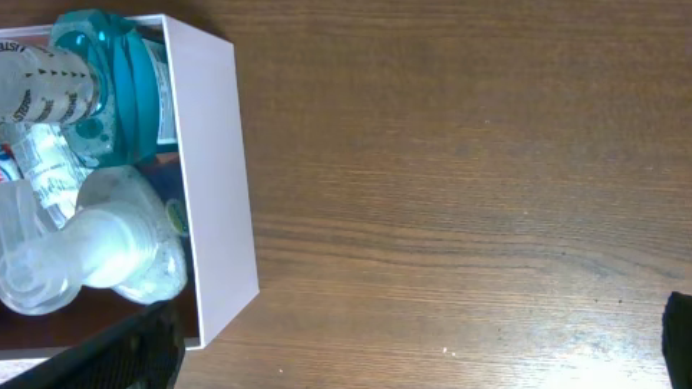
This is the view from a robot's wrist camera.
sideways offset the teal mouthwash bottle @ <85, 83> vs gripper

left by 13.6 centimeters

Based on the hand-eye camera, up or down to aim at the teal mouthwash bottle @ <85, 83>?

up

